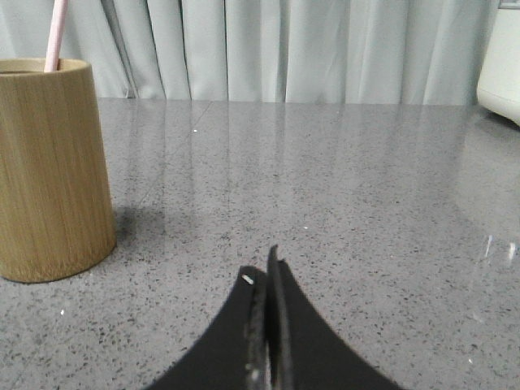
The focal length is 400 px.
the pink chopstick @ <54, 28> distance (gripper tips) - 25cm
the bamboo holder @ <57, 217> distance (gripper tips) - 18cm
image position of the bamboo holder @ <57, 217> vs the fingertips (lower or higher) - higher
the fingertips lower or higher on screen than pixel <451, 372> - higher
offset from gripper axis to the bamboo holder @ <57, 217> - left: 13cm and down: 3cm
